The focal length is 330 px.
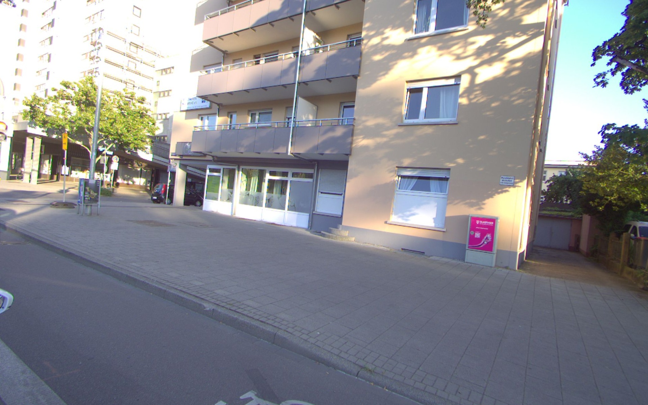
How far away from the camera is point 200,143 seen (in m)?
16.8

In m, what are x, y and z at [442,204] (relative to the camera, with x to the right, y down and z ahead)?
(3.67, -0.23, 10.39)

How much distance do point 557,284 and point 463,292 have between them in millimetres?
3190

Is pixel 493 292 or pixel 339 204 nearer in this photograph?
pixel 493 292

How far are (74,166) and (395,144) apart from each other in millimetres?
51791

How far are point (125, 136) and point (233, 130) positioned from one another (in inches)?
773

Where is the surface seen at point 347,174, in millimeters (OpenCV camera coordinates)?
(808, -1272, 12065)

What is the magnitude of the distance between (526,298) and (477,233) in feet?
10.2

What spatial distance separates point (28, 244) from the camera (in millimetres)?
7180

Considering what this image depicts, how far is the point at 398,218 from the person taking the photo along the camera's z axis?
11.2m

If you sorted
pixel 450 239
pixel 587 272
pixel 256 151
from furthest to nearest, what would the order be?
1. pixel 256 151
2. pixel 587 272
3. pixel 450 239

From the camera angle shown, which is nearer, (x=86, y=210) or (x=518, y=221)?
(x=518, y=221)

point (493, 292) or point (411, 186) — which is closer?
point (493, 292)

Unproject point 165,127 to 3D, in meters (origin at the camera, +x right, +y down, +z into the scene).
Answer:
(-25.35, -12.84, 52.77)

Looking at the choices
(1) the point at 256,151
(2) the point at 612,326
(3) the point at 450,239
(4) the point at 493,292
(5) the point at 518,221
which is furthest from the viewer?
(1) the point at 256,151

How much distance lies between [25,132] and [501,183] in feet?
130

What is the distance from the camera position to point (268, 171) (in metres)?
16.6

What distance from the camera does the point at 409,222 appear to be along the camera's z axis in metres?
11.0

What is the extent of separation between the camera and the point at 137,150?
36961 millimetres

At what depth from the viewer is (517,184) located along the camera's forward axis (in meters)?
9.14

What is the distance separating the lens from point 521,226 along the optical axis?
9083 millimetres

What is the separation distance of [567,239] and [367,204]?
825 inches

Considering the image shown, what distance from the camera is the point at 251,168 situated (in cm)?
1718
